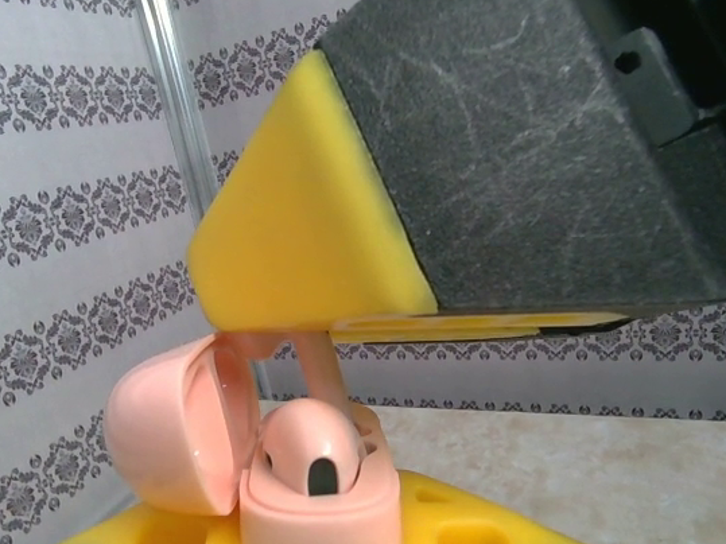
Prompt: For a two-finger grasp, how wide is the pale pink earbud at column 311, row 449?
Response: 13 millimetres.

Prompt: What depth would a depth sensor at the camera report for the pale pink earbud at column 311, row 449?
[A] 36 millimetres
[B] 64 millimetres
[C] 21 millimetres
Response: B

